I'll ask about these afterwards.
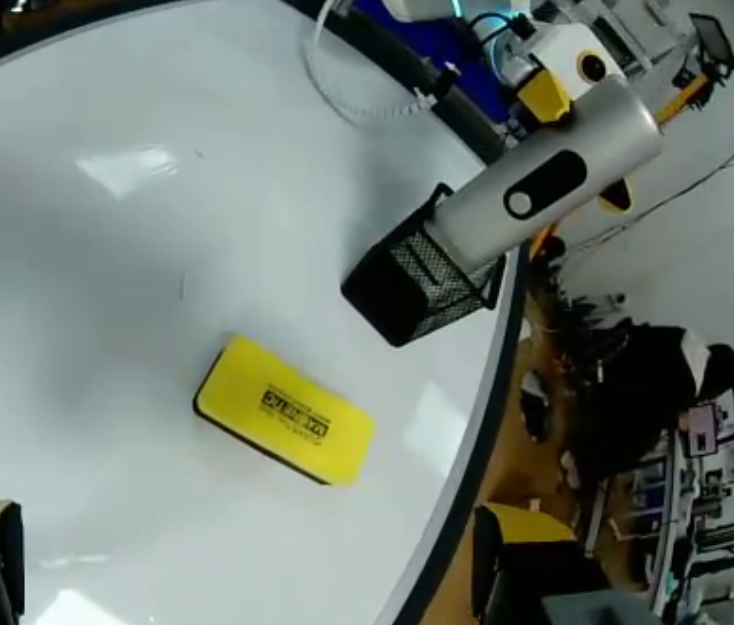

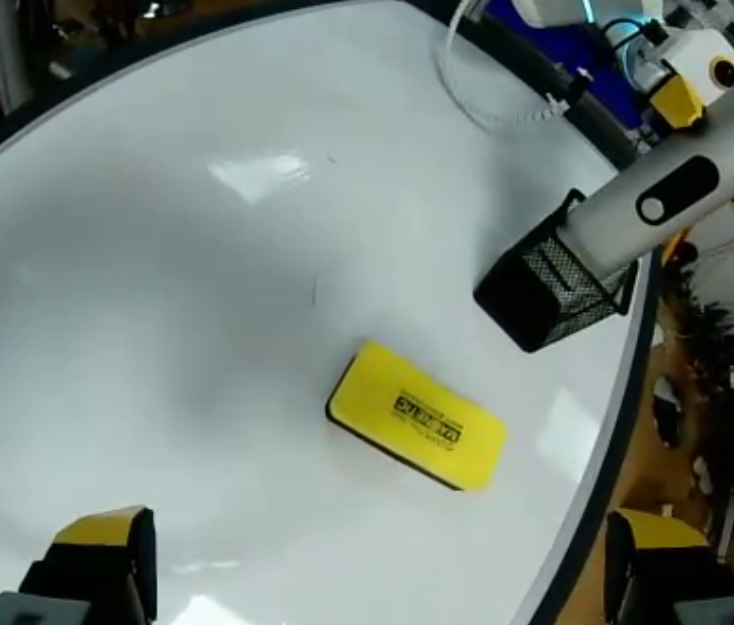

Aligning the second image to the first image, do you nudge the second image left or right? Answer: left
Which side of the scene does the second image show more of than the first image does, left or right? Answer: left
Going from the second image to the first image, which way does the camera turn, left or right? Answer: right
